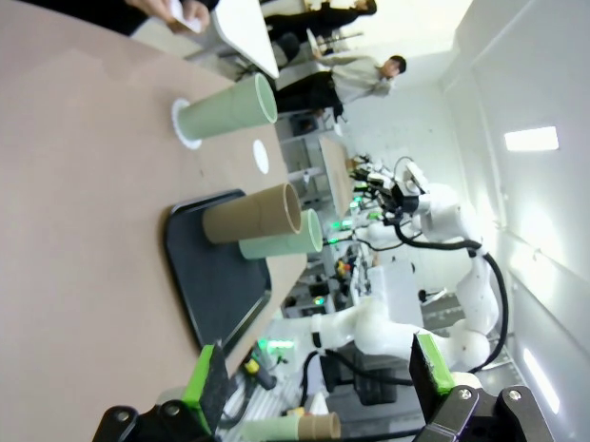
Prompt: Which has more distance from the camera: the spot at pixel x=495, y=65 or the spot at pixel x=121, y=240?
Response: The spot at pixel x=495, y=65, I'd say.

Prompt: Please tell me the depth of the spot at pixel x=102, y=80 as seen from the camera. No need to be exact.
Response: Around 40 cm.

Prompt: What's the distance from my viewpoint to the spot at pixel x=438, y=321? No need to be exact.
Response: 483 cm from the camera.

Prompt: Judge whether the spot at pixel x=265, y=120 lies more than 100 cm away from the camera. Return a boolean.
Response: false

Prompt: I'd like to know which is nearer the camera: the spot at pixel x=500, y=117 or the spot at pixel x=560, y=144.
Response: The spot at pixel x=560, y=144 is closer to the camera.

Prompt: Quick check: how far is the spot at pixel x=495, y=65 from the spot at pixel x=560, y=144? No need to be exact.
Response: Around 125 cm.

